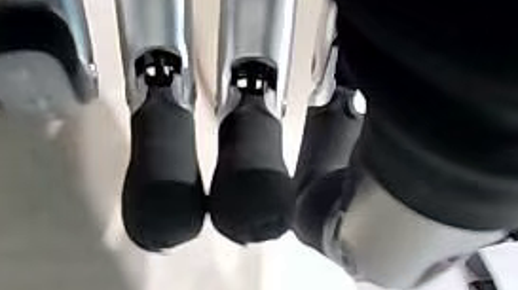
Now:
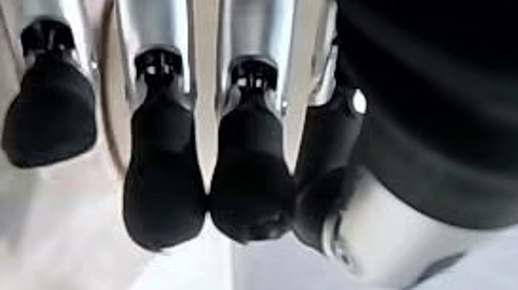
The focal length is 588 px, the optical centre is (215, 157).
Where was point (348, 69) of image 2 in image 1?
on the gripper
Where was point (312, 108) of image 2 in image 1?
on the gripper
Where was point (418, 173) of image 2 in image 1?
on the gripper
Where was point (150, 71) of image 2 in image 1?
on the gripper
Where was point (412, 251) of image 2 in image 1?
on the gripper
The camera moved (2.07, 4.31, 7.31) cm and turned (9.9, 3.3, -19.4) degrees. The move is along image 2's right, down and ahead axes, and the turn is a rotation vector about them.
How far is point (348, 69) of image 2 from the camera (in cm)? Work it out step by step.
Same point in image 1: it moves with the camera, so can't triangulate
Depth by eye: about 7.7 cm
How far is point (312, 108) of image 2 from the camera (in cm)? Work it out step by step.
Same point in image 1: it moves with the camera, so can't triangulate
Depth by eye: about 14.0 cm
